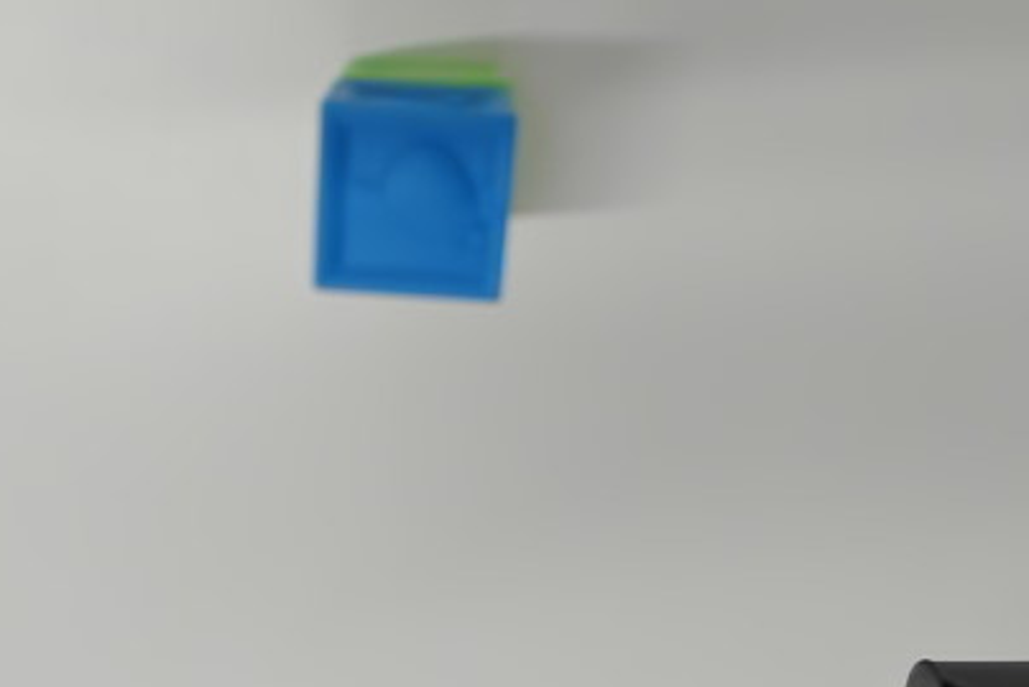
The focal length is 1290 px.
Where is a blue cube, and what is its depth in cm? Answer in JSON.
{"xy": [414, 157], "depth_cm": 35.7}
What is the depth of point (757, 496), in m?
0.50
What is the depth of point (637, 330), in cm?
47.9
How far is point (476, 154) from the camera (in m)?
0.36
